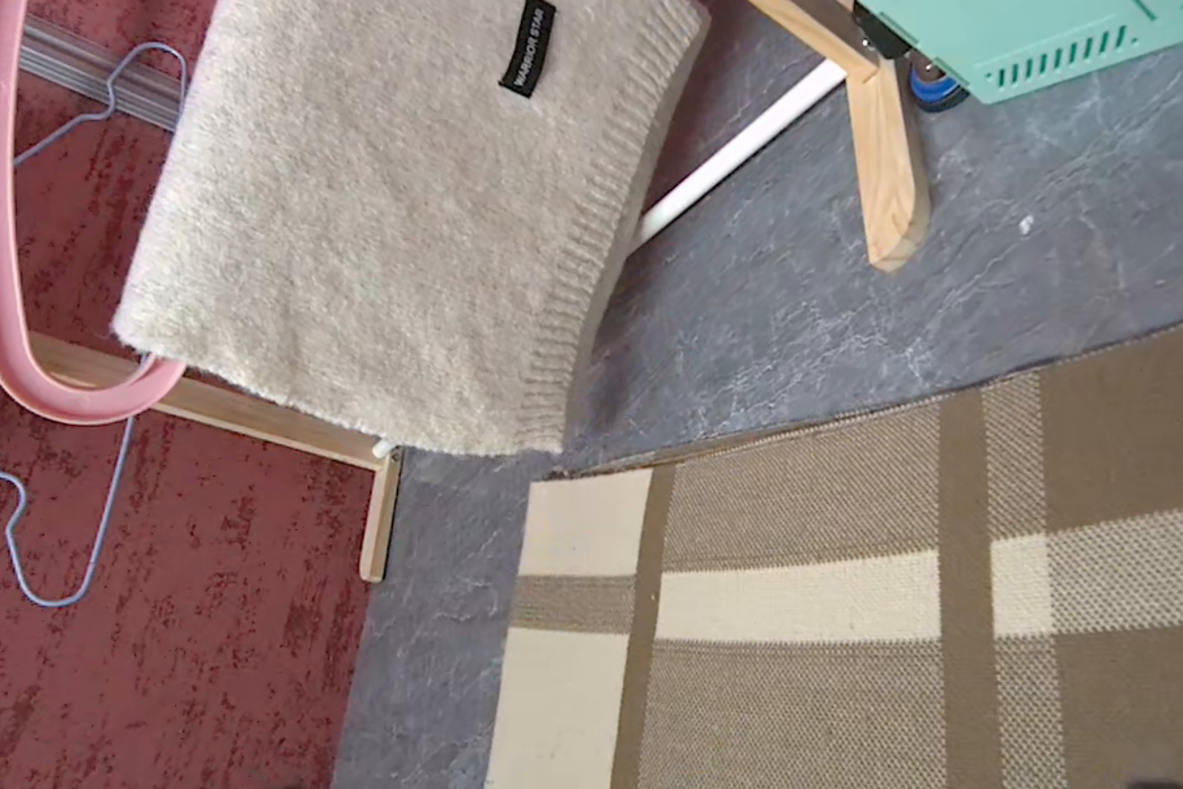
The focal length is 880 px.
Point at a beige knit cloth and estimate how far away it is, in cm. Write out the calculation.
Position in the image: (391, 222)
Endpoints: (211, 28), (646, 179)
Size in the image = sqrt((646 - 211)^2 + (179 - 28)^2) = 460 px
Actual size: about 22.0 cm
Distance = focal length * actual size / size in the image = 880 * 22.0 / 460 = 42.1 cm
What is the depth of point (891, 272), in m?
0.408
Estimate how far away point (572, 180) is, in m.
0.477
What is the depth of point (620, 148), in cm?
49.3
